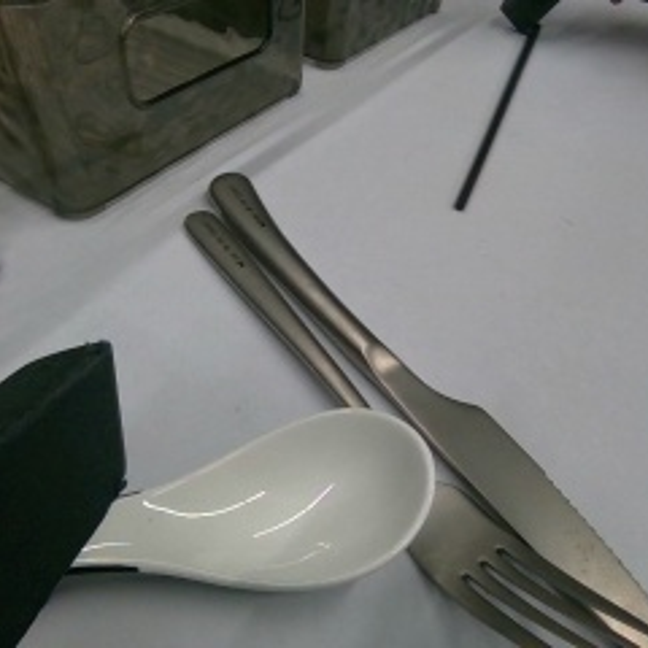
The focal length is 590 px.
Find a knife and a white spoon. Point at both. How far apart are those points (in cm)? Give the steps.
Knife: at (460, 427), depth ≈ 16.9 cm
White spoon: at (303, 508), depth ≈ 14.0 cm
Difference in the image plane ≈ 4.5 cm
Depth difference = 16.9 - 14.0 = 2.9 cm
Distance = √(difference in the image plane² + depth difference²) = √(4.5² + 2.9²) = 5.4 cm
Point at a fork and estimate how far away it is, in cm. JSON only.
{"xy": [463, 549], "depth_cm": 14.4}
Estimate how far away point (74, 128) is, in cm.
19.6
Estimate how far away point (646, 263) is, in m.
0.239
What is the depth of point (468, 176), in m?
0.267
